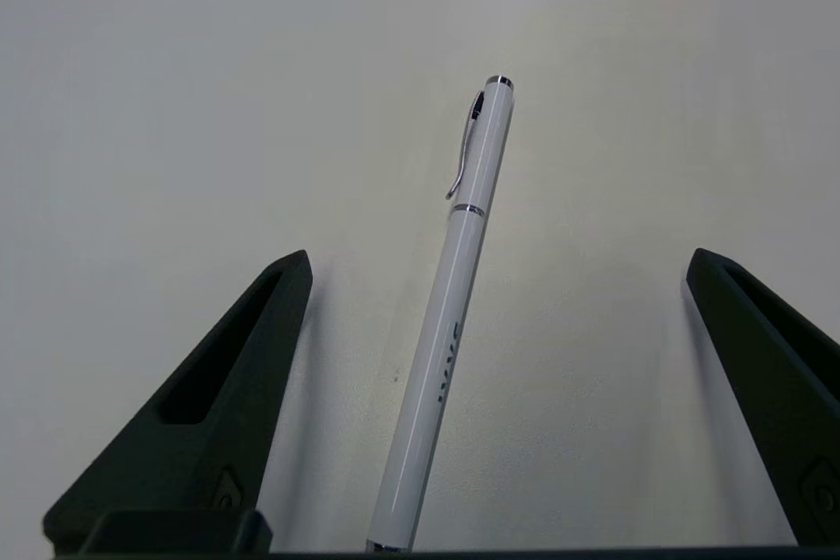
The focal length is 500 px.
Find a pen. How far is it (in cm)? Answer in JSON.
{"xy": [488, 119], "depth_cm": 15.0}
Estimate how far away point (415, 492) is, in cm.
11.5
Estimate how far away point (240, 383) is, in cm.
8.0
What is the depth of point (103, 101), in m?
0.164
